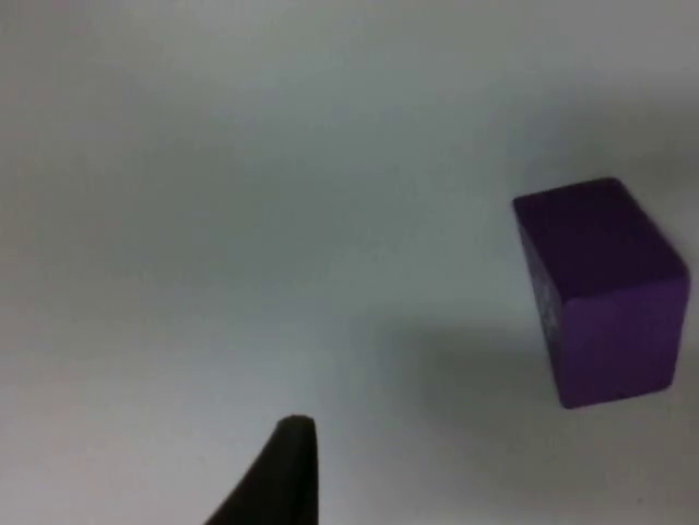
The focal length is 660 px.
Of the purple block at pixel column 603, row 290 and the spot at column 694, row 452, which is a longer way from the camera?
The spot at column 694, row 452 is further away.

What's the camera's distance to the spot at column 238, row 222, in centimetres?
The camera is 18.5 cm from the spot at column 238, row 222.

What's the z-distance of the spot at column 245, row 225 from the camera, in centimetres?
Its depth is about 18.5 cm.

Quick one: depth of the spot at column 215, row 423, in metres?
Estimated at 0.186 m.

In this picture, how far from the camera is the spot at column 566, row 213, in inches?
The camera is 6.8 in from the spot at column 566, row 213.

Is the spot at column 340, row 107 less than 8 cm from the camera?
no

